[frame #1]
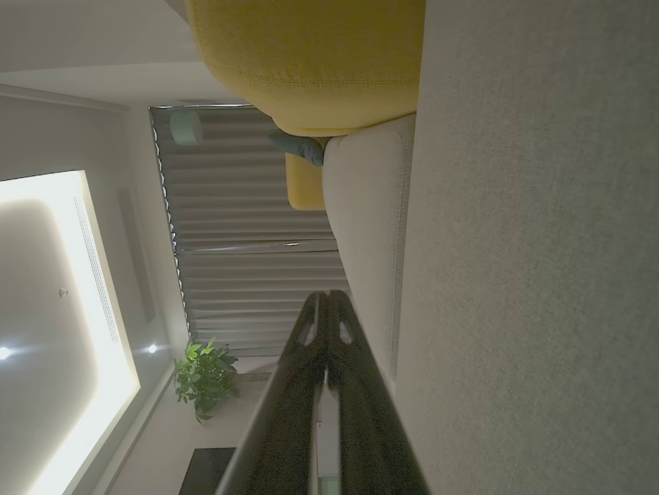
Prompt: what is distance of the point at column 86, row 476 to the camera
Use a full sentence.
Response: Seen from the camera, the point at column 86, row 476 lies at a depth of 2.60 meters.

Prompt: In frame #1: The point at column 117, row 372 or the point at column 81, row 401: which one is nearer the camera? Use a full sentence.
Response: Looking at the point at column 117, row 372 and the point at column 81, row 401, the camera sits closer to the point at column 81, row 401.

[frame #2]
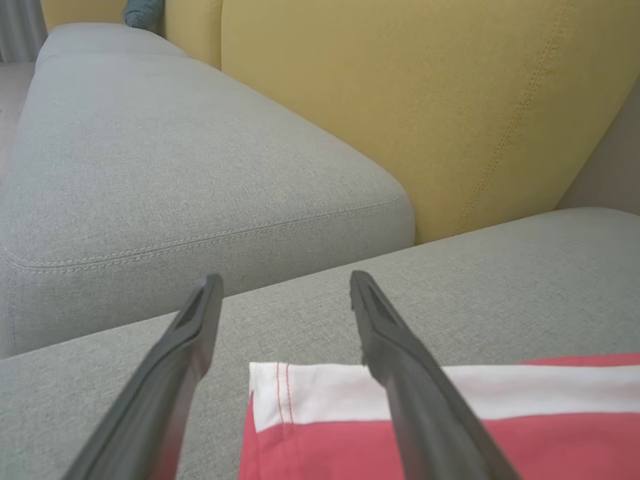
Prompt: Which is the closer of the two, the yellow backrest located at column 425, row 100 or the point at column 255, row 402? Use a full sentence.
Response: Of the yellow backrest located at column 425, row 100 and the point at column 255, row 402, nearest the camera position is the point at column 255, row 402.

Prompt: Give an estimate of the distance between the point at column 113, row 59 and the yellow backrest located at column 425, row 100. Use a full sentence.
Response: The point at column 113, row 59 and the yellow backrest located at column 425, row 100 sit about 0.89 meters from each other.

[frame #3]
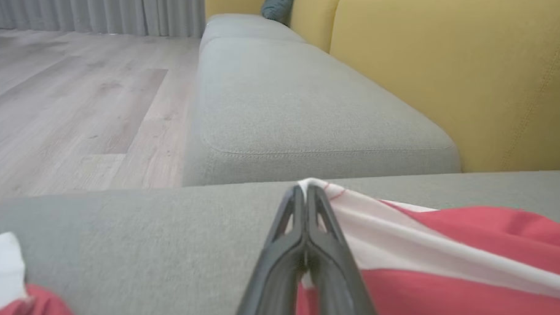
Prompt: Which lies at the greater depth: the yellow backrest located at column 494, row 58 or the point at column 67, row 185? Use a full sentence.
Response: Out of the yellow backrest located at column 494, row 58 and the point at column 67, row 185, the one further from the camera is the point at column 67, row 185.

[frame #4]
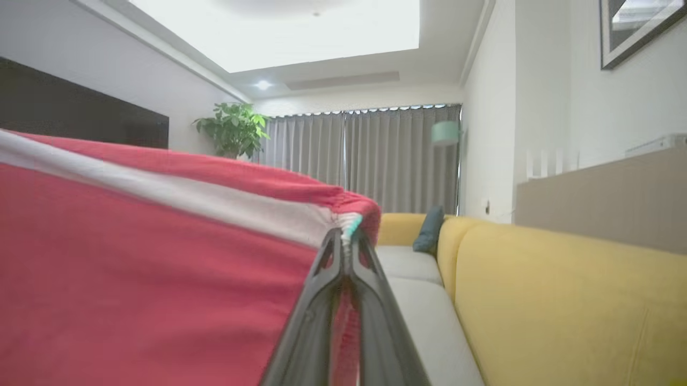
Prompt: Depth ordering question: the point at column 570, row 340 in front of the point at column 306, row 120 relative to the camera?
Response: yep

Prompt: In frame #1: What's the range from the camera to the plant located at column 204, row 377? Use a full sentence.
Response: The photo places the plant located at column 204, row 377 at a depth of 3.40 meters.

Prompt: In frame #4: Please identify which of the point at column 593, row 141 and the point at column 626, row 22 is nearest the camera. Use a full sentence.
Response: Between the point at column 593, row 141 and the point at column 626, row 22, the lens is nearest to the point at column 626, row 22.

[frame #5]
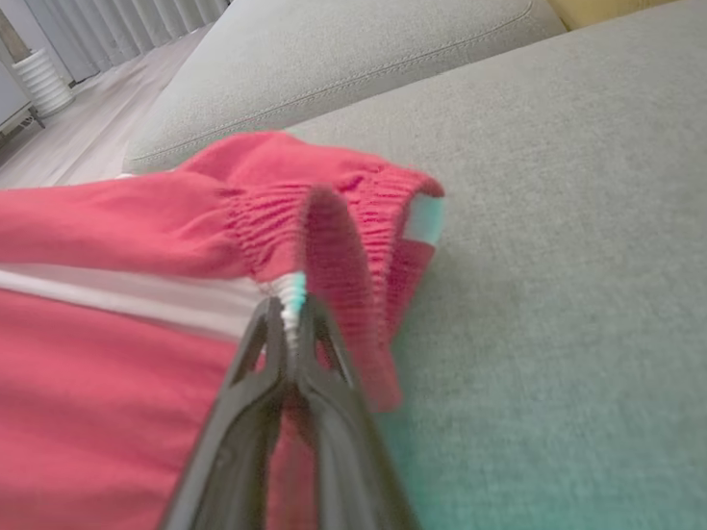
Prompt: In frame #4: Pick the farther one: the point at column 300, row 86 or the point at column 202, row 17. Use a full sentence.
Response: Between the point at column 300, row 86 and the point at column 202, row 17, the more distant from the lens is the point at column 300, row 86.

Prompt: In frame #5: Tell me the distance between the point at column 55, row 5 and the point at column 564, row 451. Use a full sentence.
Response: From the point at column 55, row 5 to the point at column 564, row 451 it is 4.43 meters.

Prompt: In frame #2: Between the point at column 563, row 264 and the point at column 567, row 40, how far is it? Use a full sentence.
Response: The straight-line distance between the point at column 567, row 40 and the point at column 563, row 264 is 0.28 meters.

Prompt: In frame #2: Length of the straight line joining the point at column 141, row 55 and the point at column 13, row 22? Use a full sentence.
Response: The point at column 13, row 22 lies at a distance from the point at column 141, row 55 of about 2.45 meters.

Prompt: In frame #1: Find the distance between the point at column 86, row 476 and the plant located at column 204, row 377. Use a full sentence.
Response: The Euclidean distance from the point at column 86, row 476 to the plant located at column 204, row 377 measures 1.24 meters.

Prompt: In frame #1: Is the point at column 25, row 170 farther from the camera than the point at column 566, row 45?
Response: yep

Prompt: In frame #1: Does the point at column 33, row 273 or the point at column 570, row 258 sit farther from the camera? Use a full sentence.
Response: Out of the point at column 33, row 273 and the point at column 570, row 258, the one further from the camera is the point at column 33, row 273.

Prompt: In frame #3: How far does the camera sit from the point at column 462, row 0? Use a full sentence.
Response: The point at column 462, row 0 sits 0.69 meters from the camera.

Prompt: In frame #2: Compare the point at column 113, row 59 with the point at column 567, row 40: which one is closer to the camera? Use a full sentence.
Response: From the camera's viewpoint, the closer of the point at column 113, row 59 and the point at column 567, row 40 is the point at column 567, row 40.

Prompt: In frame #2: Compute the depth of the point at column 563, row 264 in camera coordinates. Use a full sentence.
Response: The depth of the point at column 563, row 264 is 0.33 meters.

